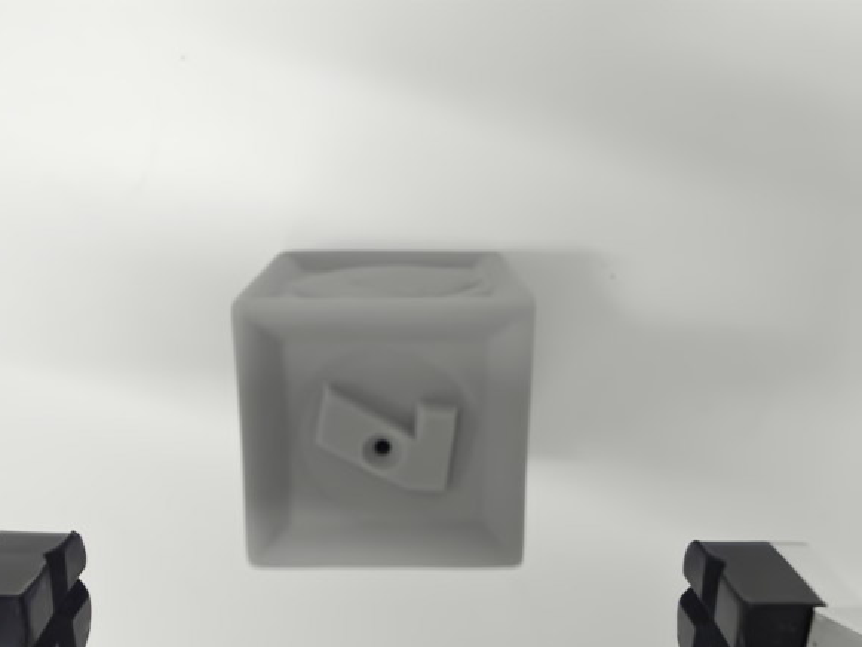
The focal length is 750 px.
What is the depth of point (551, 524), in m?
0.206
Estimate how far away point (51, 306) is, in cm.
19.0
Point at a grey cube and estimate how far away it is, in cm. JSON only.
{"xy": [385, 362], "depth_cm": 13.9}
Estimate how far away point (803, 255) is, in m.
0.185
